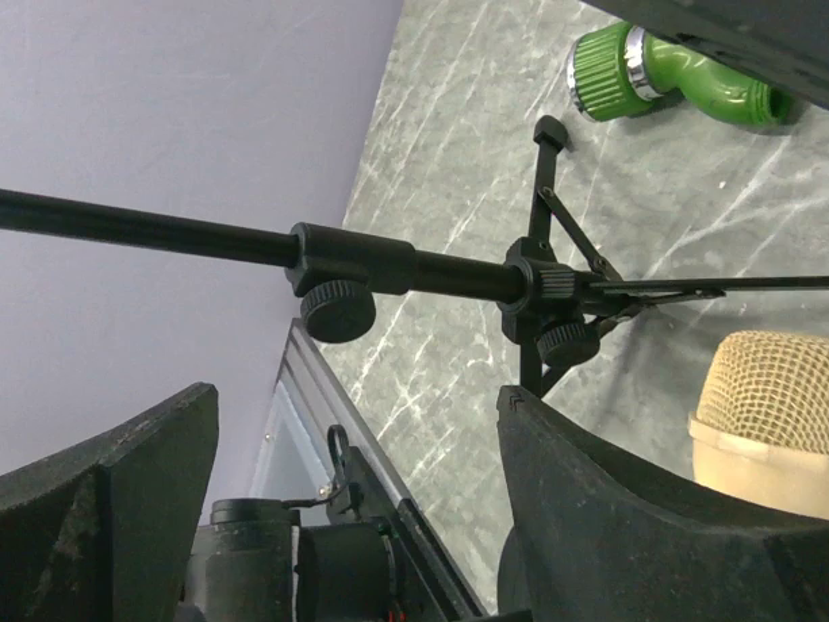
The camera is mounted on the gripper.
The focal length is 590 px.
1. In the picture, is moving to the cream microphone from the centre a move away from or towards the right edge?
Towards
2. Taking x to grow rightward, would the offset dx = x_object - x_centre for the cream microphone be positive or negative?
Positive
